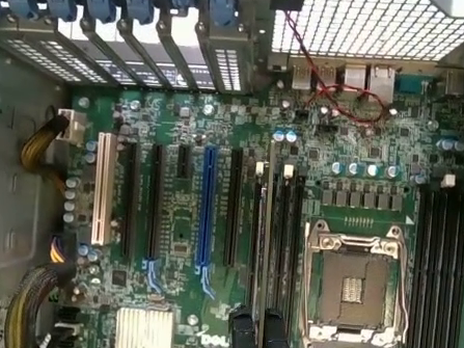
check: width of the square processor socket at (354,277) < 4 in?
yep
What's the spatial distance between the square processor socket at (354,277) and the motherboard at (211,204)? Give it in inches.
4.8 in
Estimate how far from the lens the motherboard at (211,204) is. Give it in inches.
12.4 in
